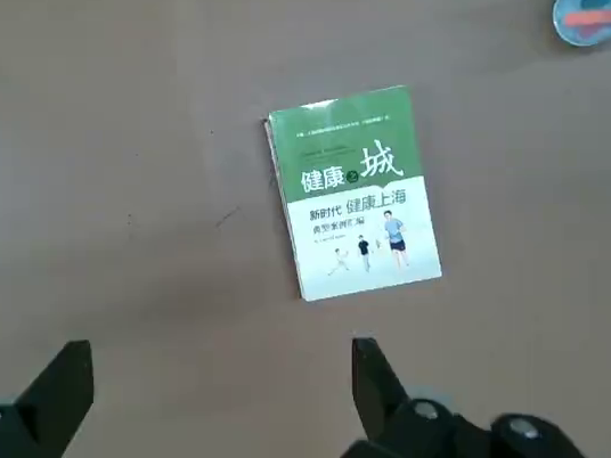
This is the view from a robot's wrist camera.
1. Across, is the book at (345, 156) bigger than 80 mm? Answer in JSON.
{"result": true}
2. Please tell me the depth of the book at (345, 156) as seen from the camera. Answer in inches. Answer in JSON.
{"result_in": 21.2}
